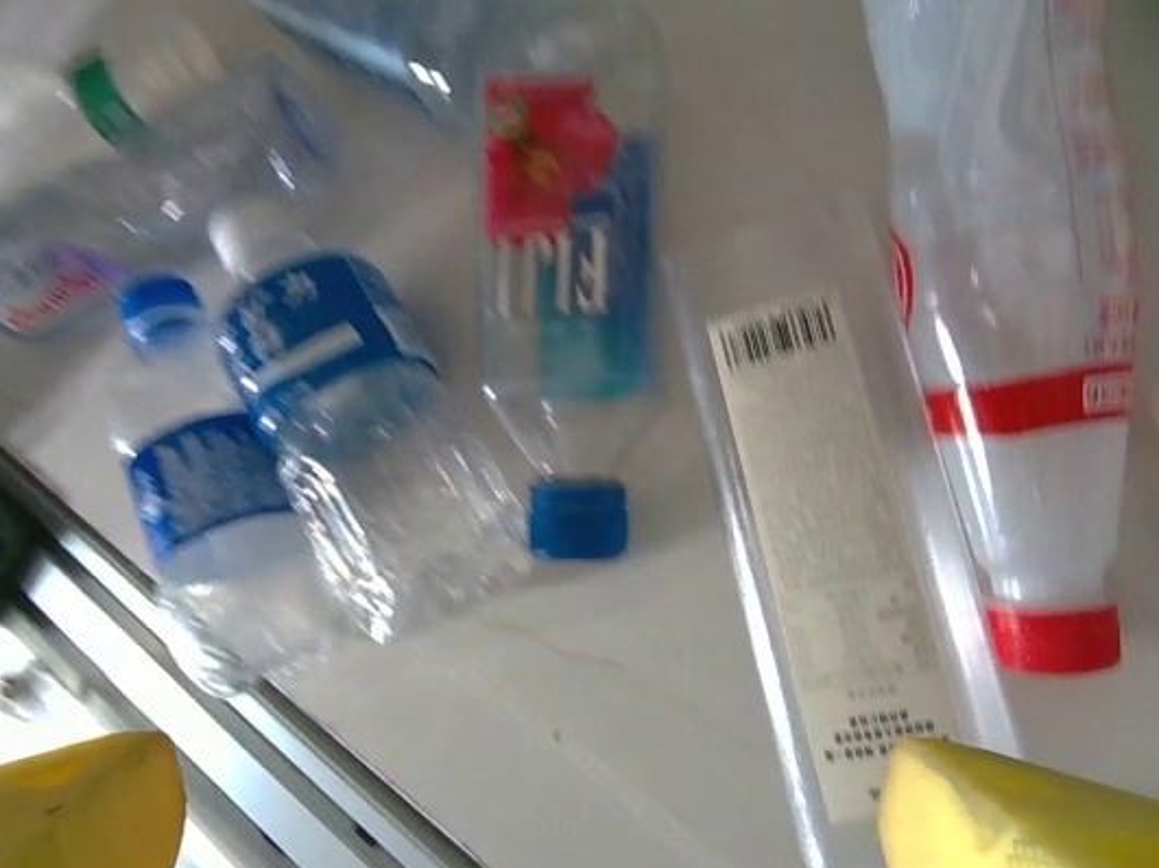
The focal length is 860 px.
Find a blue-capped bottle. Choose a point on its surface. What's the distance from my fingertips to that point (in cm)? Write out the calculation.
Where the fingertips would meet: at (531, 777), depth ≈ 9.4 cm
Blue-capped bottle: at (575, 88), depth ≈ 24.7 cm
Ahead = object depth - fingertip depth = 24.7 - 9.4 = 15.3 cm
Right of the fingertips ≈ 1.5 cm
Down from the fingertips ≈ -14.4 cm
Total distance = √(ahead² + right² + down²) = √(15.3² + 1.5² + (-14.4)²) = 21.1 cm
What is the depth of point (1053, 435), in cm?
20.3
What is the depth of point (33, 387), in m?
0.393
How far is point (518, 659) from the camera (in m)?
0.293
